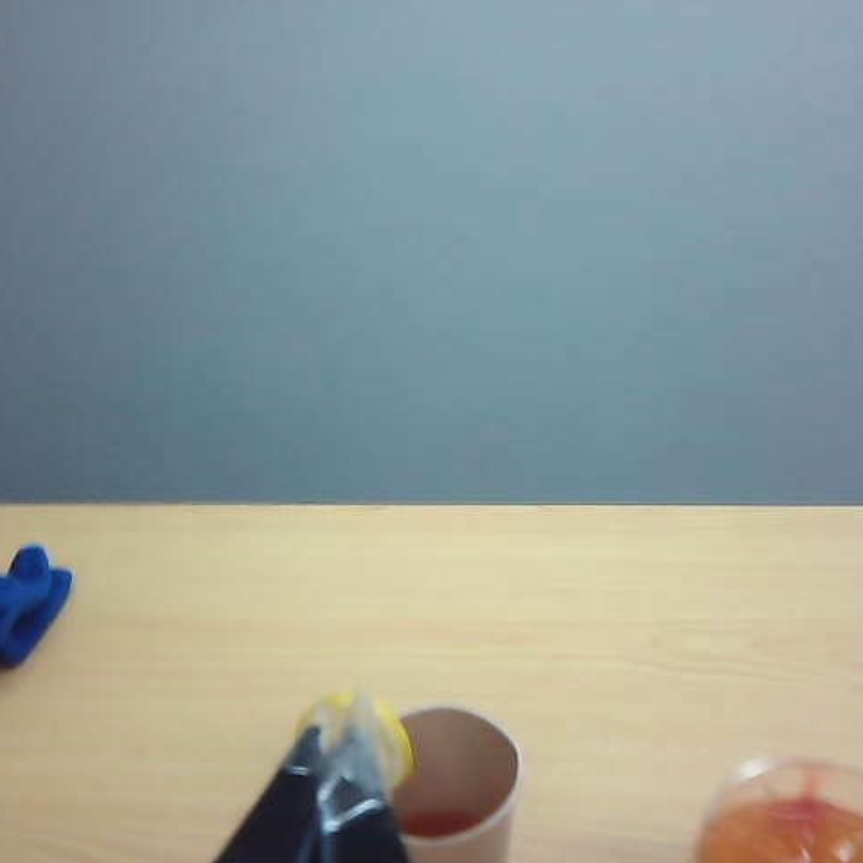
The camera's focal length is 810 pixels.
sideways move to the goblet seen at [826, 836] - right by 5 inches
TCP correction for the paper cup seen at [470, 791] - right by 1 inch; down by 10 inches
hand-cam up/down offset from the gripper axis to the goblet seen at [826, 836] - down by 4 inches
forward gap from the jaw tips along the tool axis to the goblet seen at [826, 836] - 3 inches
